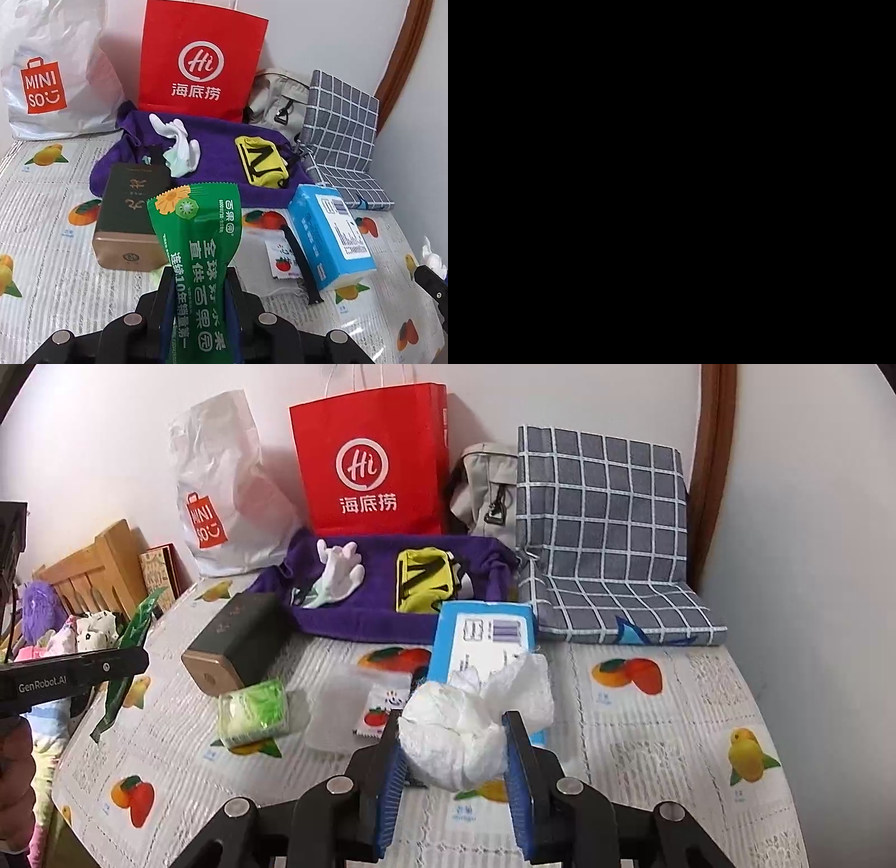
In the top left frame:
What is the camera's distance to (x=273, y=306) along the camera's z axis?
25.6 centimetres

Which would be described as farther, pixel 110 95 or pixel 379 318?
pixel 110 95

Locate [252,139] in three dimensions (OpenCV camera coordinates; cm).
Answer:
(5.3, -7.7, 42.6)

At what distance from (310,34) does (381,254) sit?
547 mm

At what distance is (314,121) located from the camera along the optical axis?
0.466 m

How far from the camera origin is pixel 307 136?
0.480 metres

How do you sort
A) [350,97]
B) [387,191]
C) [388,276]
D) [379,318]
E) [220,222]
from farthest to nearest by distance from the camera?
[387,191] → [350,97] → [388,276] → [379,318] → [220,222]

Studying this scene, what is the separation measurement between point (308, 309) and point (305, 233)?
11.3cm

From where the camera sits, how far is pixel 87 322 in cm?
18.1

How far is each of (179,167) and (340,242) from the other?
0.265m

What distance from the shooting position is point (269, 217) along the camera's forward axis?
36.9cm

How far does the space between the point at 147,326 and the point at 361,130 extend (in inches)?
25.33

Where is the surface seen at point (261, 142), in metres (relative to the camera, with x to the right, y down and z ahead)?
(0.067, -0.072, 0.421)

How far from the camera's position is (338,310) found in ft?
0.884

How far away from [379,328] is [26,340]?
1.559 feet

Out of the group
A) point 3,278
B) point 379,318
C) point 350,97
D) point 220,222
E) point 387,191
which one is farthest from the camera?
point 387,191

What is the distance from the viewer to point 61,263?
22.0 cm

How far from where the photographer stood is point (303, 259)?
0.316 m

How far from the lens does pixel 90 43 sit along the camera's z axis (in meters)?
0.280

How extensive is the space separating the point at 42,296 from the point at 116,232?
124 mm

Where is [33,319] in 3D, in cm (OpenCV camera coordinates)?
(-20.0, 14.0, 15.8)

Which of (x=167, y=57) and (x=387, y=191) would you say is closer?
(x=167, y=57)

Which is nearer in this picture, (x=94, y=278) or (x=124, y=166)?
(x=94, y=278)
